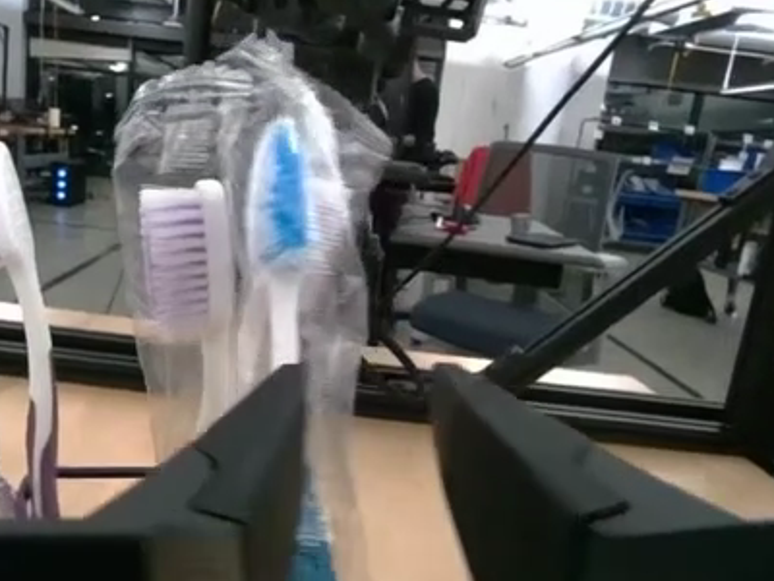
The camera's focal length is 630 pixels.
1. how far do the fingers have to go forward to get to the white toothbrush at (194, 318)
31 millimeters.
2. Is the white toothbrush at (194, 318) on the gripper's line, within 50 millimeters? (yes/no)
Yes.
